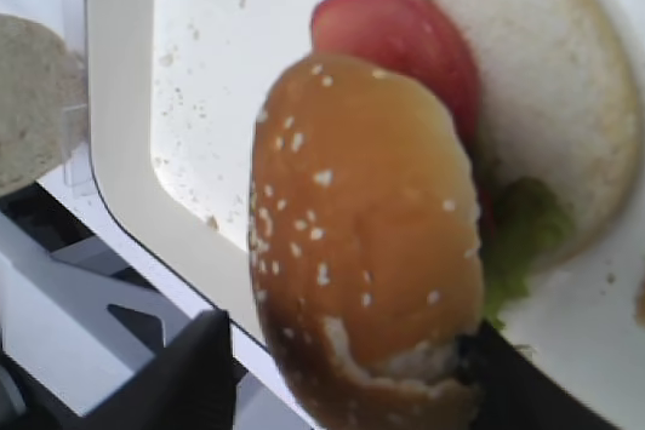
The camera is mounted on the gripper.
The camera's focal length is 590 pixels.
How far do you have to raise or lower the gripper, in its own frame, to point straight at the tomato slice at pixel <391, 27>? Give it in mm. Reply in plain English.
The gripper's vertical error to the tomato slice at pixel <391, 27>, expressed in its own frame, is 59 millimeters up.
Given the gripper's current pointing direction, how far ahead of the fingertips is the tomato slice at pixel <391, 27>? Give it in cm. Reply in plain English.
For the fingertips to be even with the tomato slice at pixel <391, 27>, the arm must advance 5.0 centimeters.
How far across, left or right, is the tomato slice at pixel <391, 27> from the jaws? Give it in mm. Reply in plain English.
The left/right displacement of the tomato slice at pixel <391, 27> relative to the tool tip is 12 millimeters to the right.
